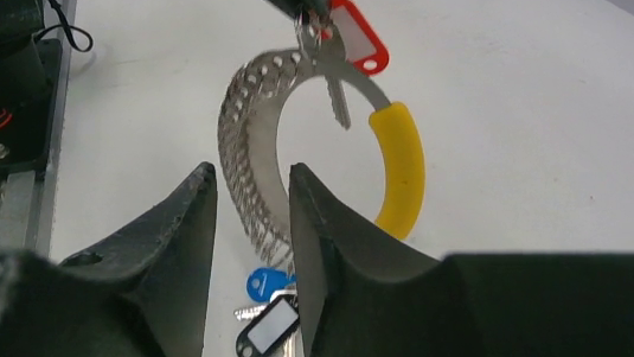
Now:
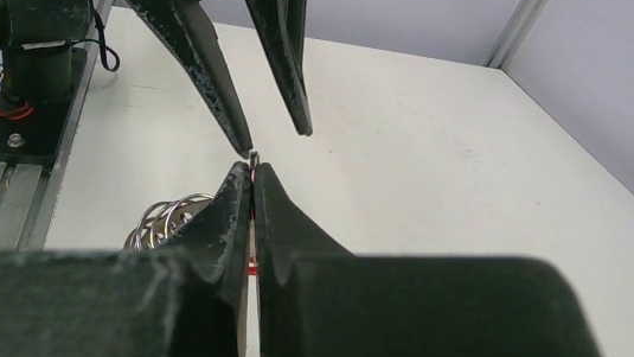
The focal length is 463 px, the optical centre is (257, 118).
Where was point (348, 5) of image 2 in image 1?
out of view
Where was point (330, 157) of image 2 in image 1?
hidden
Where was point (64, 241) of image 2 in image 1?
[69, 243]
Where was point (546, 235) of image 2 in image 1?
[598, 114]
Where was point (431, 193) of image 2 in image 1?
[459, 99]
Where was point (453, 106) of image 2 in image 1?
out of view
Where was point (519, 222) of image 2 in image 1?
[564, 107]
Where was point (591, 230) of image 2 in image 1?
out of view
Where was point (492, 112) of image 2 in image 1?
out of view
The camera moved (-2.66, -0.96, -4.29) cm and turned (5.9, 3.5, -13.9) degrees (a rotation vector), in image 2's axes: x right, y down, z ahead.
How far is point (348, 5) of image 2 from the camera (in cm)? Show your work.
Same point in image 1: out of view, so can't triangulate
Depth by eye: about 80.3 cm
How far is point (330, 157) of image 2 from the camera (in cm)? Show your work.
Same point in image 1: hidden, so can't triangulate
Depth by eye: about 51.6 cm
